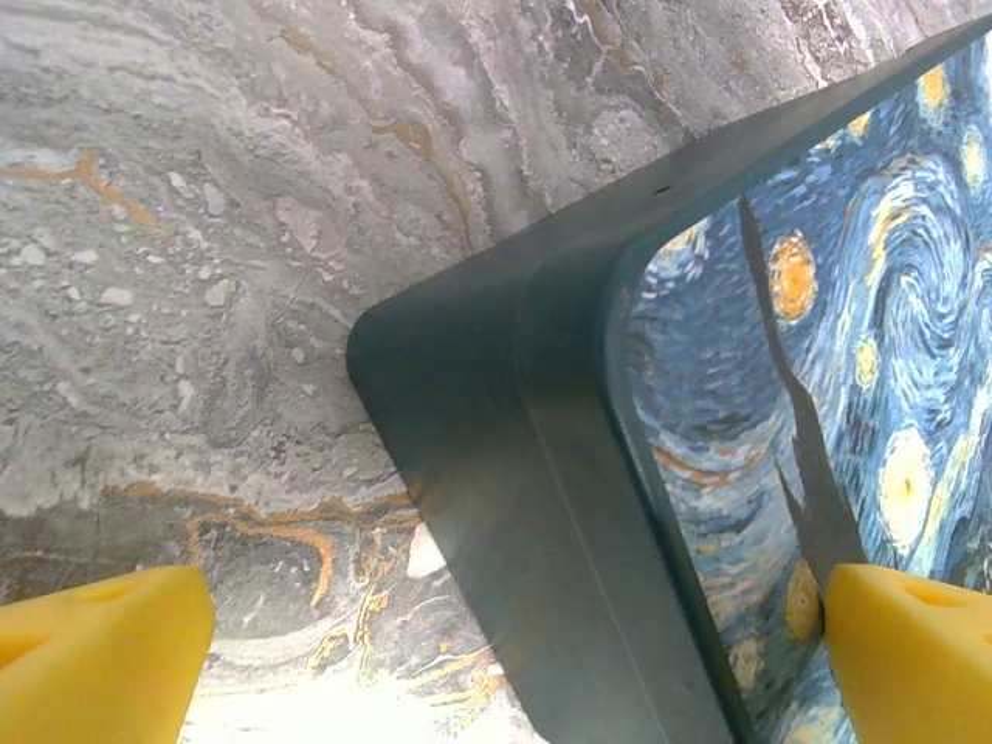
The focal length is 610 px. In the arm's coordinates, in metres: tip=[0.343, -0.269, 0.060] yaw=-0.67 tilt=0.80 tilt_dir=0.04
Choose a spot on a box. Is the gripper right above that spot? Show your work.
Box: pixel (512, 467)
Going straight down, the gripper lands at: (379, 545)
Gap right in the image ≈ -0.004 m
Gap up in the image ≈ 0.021 m
Image right, in the arm's axes = (cos(yaw), sin(yaw)) = (cos(-0.67), sin(-0.67)) = (0.784, -0.621)
Image up, in the arm's axes = (-sin(yaw), cos(yaw)) = (0.621, 0.784)
Move = gap right × image right + gap up × image up = -0.004 × (0.784, -0.621) + 0.021 × (0.621, 0.784) = (0.010, 0.019) m
Target = tip + move = (0.343, -0.269) + (0.010, 0.019) = (0.353, -0.250) m
Distance to move = √(0.010² + 0.019²) = 0.021 m
Lined up (within 0.02 m)? 0.021 ≥ 0.02, so no
